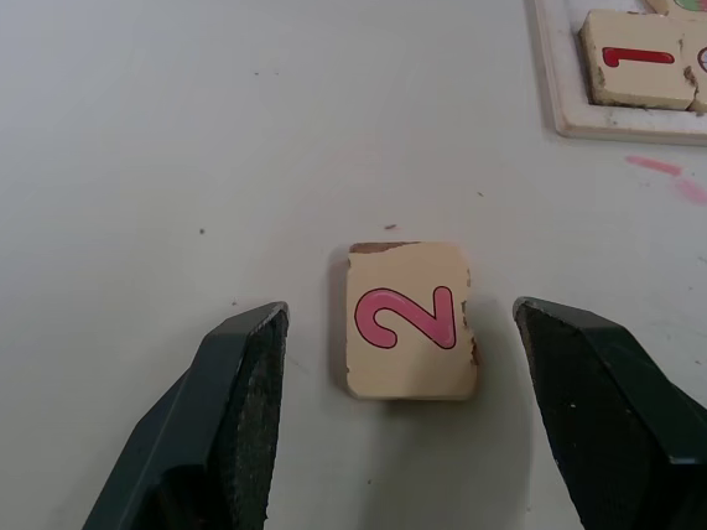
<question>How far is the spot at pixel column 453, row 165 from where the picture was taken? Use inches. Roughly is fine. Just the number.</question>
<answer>5</answer>
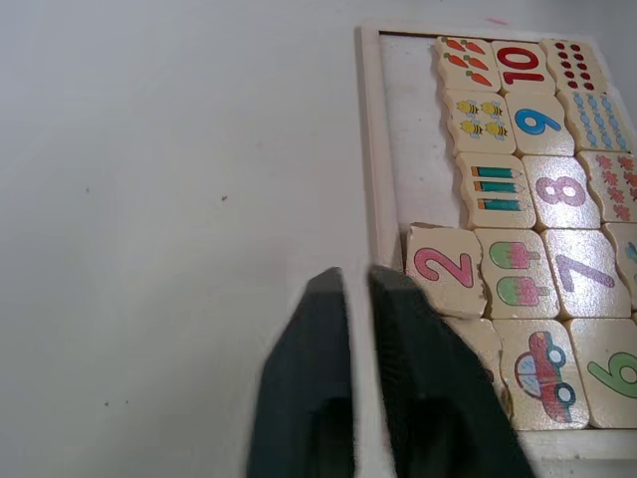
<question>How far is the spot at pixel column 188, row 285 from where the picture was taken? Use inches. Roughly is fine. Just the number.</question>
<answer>6</answer>
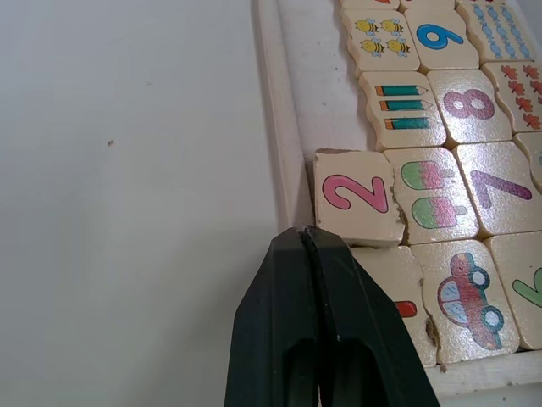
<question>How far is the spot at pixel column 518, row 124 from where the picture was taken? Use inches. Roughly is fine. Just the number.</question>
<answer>5</answer>
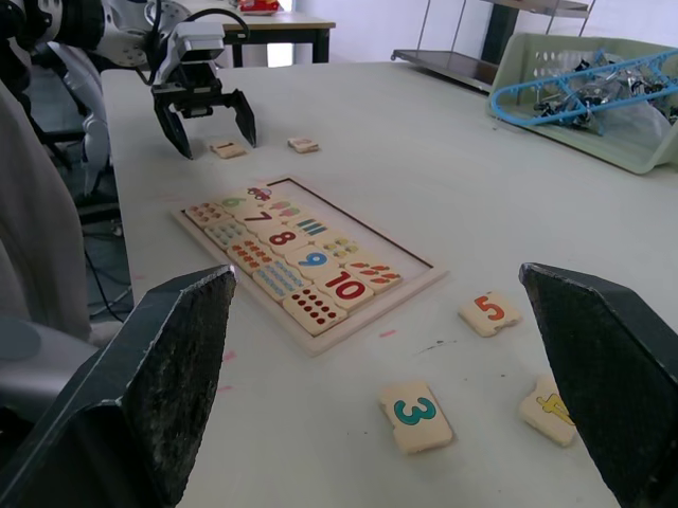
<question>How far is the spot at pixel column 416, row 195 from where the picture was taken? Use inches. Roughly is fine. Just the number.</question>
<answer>16</answer>
